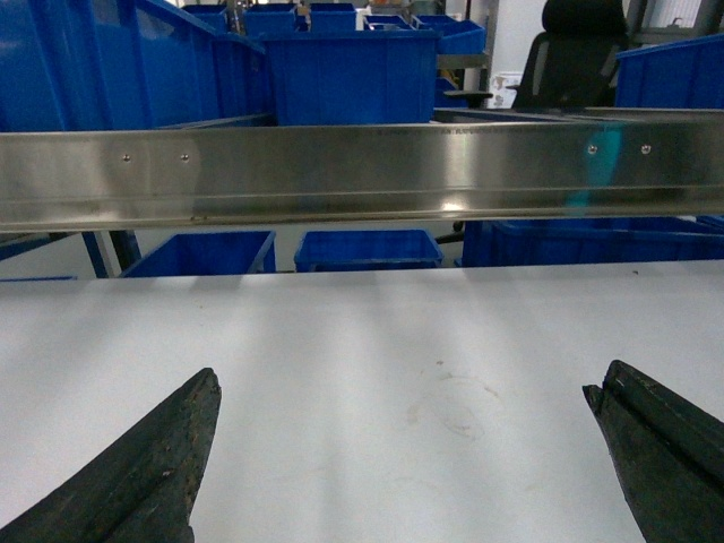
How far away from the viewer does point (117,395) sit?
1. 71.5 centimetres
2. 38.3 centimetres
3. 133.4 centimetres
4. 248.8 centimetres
2
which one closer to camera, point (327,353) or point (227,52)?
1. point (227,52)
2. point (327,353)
2
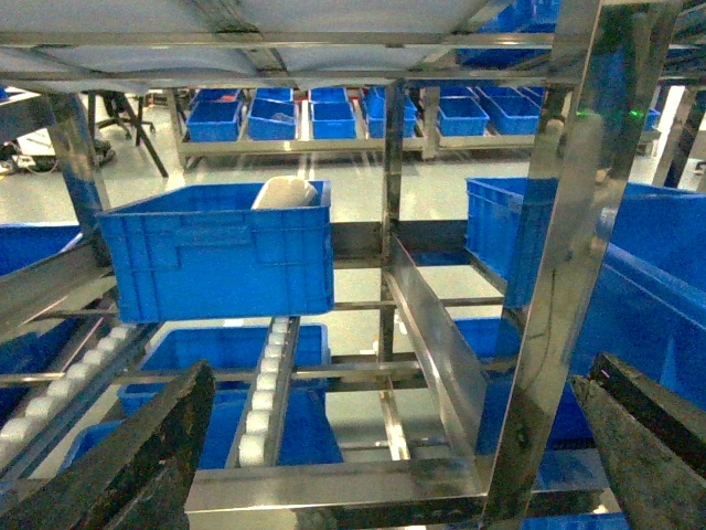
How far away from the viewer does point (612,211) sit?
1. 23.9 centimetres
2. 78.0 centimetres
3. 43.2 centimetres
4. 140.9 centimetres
1
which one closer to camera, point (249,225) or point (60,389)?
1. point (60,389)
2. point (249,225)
1
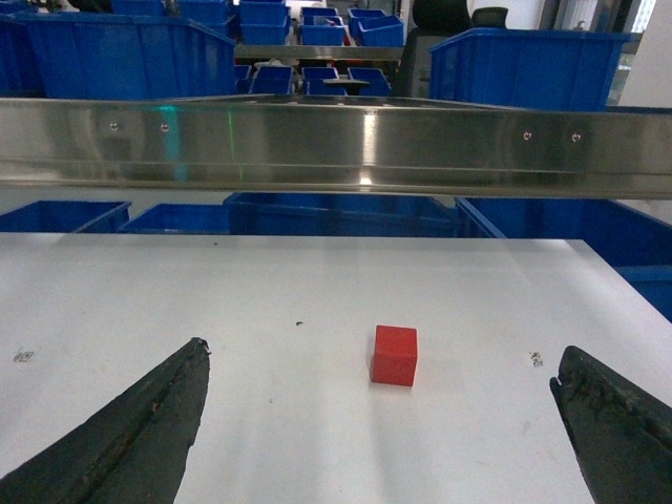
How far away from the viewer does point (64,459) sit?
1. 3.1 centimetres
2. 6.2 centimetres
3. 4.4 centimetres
2
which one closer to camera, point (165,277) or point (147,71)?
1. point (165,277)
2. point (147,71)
1
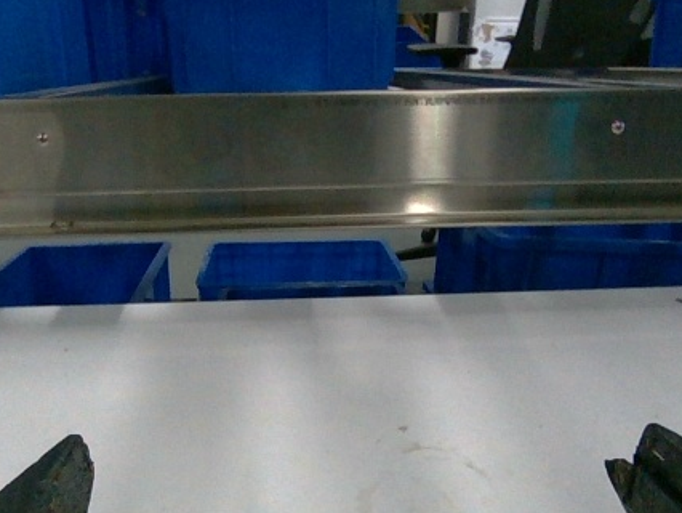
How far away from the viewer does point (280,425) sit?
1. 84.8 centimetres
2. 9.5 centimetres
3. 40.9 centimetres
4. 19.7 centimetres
3
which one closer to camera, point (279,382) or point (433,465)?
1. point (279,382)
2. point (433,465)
2
